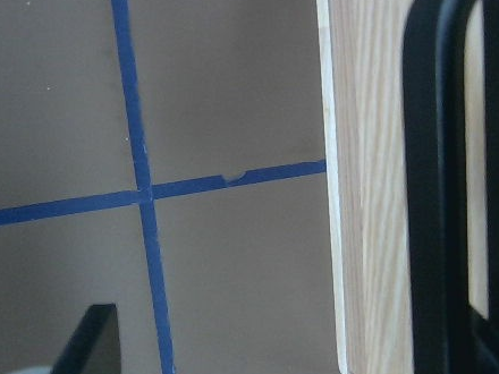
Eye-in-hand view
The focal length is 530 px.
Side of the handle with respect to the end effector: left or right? Right
